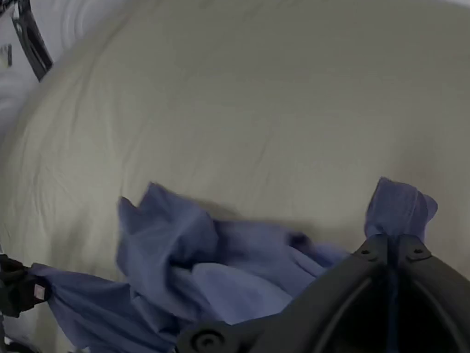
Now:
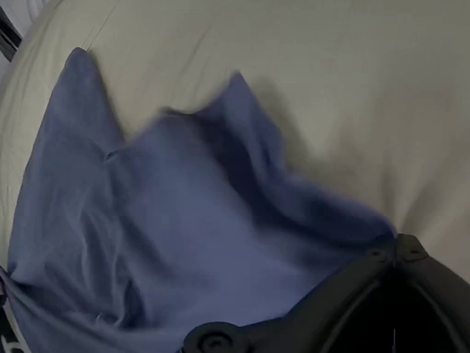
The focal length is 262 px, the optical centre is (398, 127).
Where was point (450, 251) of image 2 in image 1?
hidden
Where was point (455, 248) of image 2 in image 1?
hidden
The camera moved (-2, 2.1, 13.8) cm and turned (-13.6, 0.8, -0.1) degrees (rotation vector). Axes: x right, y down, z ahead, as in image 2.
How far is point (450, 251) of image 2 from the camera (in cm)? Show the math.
Same point in image 1: hidden, so can't triangulate
Depth by eye ~ 14.4 cm
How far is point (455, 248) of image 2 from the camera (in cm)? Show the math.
Same point in image 1: hidden, so can't triangulate
Depth by eye ~ 14.5 cm
